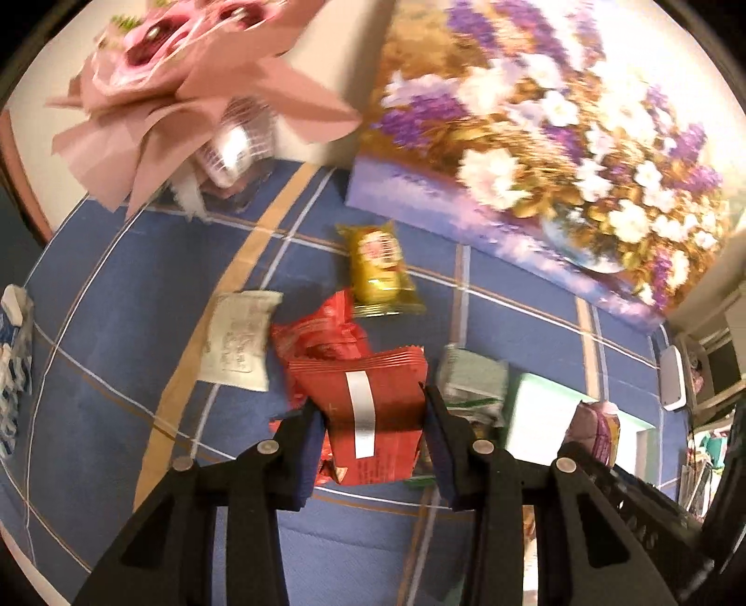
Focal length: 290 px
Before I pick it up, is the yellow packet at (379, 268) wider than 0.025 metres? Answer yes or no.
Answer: yes
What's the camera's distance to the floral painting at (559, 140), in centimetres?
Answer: 21.1 centimetres
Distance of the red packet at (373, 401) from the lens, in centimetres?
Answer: 10.9 centimetres
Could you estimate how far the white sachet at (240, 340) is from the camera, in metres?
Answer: 0.218 metres
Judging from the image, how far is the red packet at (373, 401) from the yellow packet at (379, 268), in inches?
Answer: 6.2 inches
